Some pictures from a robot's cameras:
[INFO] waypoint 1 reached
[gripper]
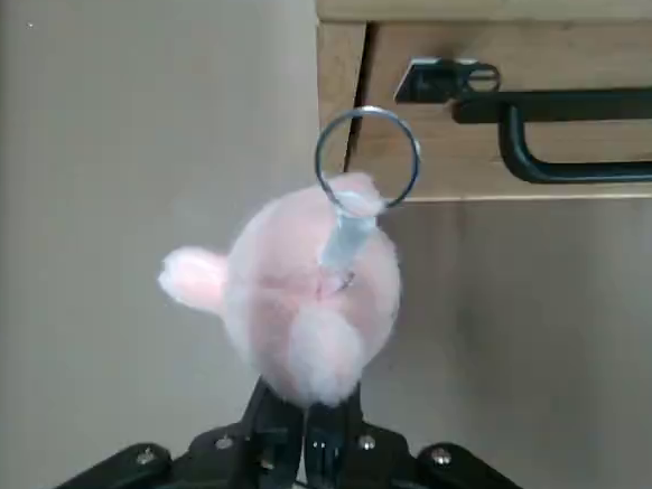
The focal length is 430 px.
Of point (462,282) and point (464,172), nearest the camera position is point (464,172).
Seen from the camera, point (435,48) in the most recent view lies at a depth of 13.4cm.
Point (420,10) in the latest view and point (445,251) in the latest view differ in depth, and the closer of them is point (420,10) in the latest view.
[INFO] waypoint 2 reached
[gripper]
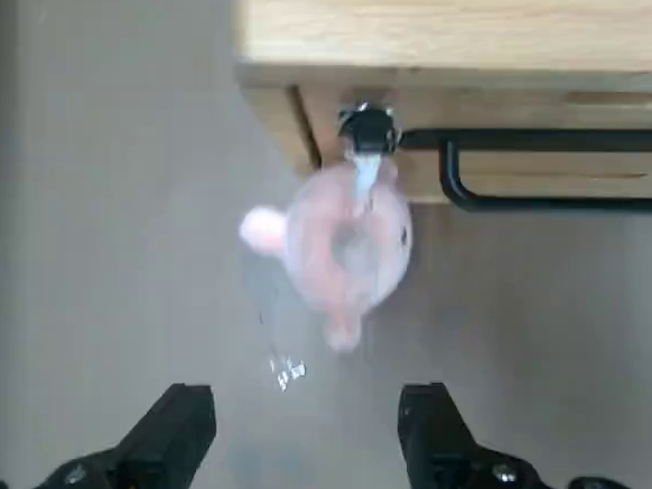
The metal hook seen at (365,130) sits 15.5cm from the camera.
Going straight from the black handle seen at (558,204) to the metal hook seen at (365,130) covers 9.5cm.
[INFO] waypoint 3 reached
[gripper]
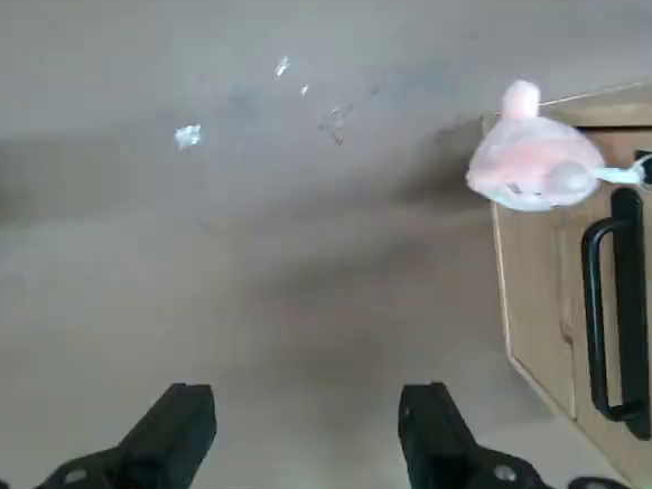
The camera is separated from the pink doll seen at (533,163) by 28.9cm.
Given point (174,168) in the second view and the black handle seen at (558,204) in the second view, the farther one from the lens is point (174,168) in the second view.
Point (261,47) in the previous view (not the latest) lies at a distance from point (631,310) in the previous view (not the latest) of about 46.7cm.
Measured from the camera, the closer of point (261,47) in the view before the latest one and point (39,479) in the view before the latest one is point (261,47) in the view before the latest one.
